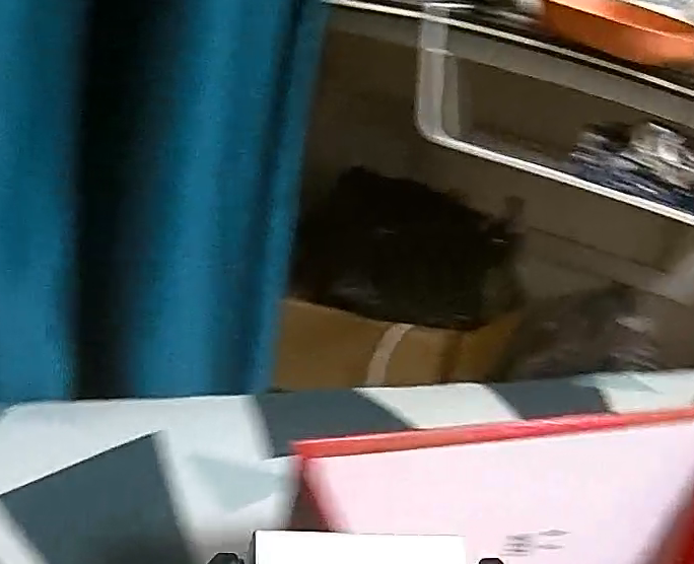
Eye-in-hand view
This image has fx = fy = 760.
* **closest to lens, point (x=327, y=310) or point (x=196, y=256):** point (x=196, y=256)
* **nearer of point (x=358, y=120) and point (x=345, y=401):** point (x=345, y=401)
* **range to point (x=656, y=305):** 120.7 cm
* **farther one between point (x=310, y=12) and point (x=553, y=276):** point (x=553, y=276)
